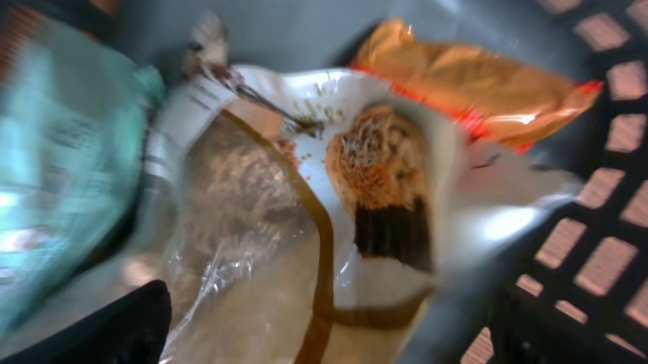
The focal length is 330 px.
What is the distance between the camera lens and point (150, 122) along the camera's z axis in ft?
0.45

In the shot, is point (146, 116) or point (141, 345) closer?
point (141, 345)

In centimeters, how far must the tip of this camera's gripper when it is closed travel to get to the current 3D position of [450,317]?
13.3

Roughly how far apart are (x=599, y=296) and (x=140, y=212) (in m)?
0.21

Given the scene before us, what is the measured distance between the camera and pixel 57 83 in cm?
10.0

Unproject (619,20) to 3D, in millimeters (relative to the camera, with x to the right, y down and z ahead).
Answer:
(124, -68, 138)

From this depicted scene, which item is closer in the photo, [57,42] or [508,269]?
[57,42]

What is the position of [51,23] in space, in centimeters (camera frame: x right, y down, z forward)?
(-8.8, -5.1, 10.4)

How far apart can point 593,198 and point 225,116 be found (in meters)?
0.18

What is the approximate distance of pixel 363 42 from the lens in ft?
0.52

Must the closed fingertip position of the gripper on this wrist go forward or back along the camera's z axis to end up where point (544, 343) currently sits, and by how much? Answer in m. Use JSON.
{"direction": "back", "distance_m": 0.027}

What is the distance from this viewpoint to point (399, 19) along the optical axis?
158 millimetres

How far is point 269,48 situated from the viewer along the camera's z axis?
0.504ft

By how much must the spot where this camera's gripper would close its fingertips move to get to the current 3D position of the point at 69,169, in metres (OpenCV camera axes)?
(-0.082, -0.038, 0.010)

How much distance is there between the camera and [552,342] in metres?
0.07

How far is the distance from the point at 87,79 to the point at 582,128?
0.737 feet

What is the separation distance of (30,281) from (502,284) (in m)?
0.21

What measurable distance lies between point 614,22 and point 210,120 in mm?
181

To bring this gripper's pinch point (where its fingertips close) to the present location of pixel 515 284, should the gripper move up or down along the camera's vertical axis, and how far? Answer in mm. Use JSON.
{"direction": "down", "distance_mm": 22}

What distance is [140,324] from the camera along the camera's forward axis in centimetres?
8.2

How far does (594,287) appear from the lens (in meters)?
0.15

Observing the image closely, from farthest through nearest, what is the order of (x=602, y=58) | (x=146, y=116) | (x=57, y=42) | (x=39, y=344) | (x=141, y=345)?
(x=602, y=58) → (x=146, y=116) → (x=57, y=42) → (x=141, y=345) → (x=39, y=344)

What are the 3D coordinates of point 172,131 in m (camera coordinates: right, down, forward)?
(-0.065, -0.022, 0.140)

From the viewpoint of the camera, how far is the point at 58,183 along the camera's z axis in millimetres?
102

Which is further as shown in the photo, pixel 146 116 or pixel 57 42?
pixel 146 116

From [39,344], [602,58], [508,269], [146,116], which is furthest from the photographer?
[508,269]

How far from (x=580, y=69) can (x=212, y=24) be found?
0.600 feet
